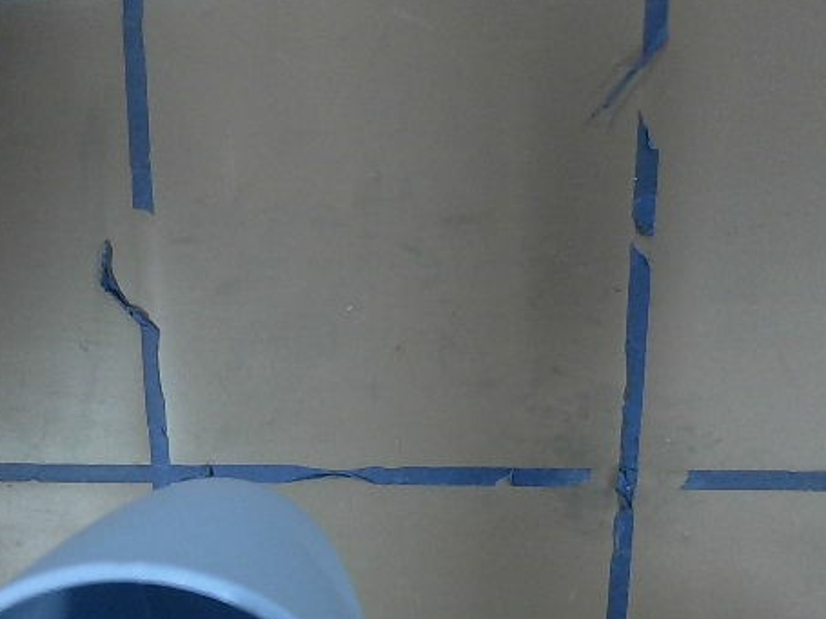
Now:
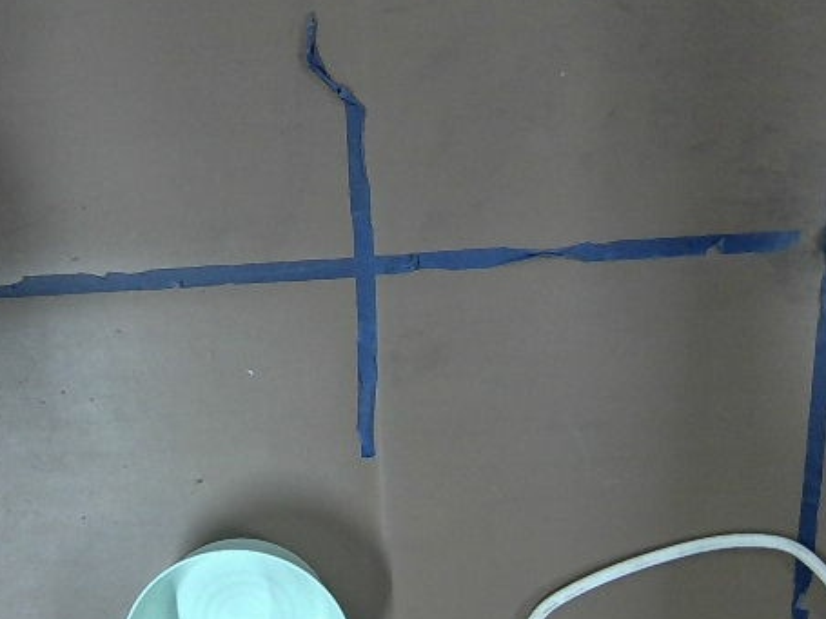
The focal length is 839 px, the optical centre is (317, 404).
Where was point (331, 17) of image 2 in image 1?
[126, 245]
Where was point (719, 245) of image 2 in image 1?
[509, 478]
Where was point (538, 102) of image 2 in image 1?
[325, 333]
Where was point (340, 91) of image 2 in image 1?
[135, 313]
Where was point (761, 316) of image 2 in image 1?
[552, 548]
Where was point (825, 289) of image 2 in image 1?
[618, 526]
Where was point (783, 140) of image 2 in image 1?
[572, 382]
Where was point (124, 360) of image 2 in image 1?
out of view
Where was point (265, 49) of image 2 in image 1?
[65, 271]
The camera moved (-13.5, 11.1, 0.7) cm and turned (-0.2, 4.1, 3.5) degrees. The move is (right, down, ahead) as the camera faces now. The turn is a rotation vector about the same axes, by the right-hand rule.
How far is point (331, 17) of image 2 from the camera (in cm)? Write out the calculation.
Match in image 1: (126, 245)
Lens distortion: small
Corrected for the turn = (126, 245) rotated by (0.2, -4.1, -3.5) degrees = (52, 253)
Parallax in x = 52 - 331 = -279 px
Pixels from centre = 52 - 317 = -265 px
Depth = (focal length × move right - pixels from centre × move ahead) / parallax = (839 × (-13.5) - (-265) × 0.7) / (-279) = (-11326.5 - (-185.5)) / (-279) = -11141 / (-279) = 39.9 cm
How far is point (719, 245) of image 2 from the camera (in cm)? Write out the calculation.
Match in image 1: (509, 478)
Lens distortion: small
Corrected for the turn = (509, 478) rotated by (0.2, -4.1, -3.5) degrees = (451, 464)
Parallax in x = 451 - 719 = -268 px
Pixels from centre = 451 - 317 = 134 px
Depth = (focal length × move right - pixels from centre × move ahead) / parallax = (839 × (-13.5) - 134 × 0.7) / (-268) = (-11326.5 - 93.8) / (-268) = -11420.3 / (-268) = 42.6 cm
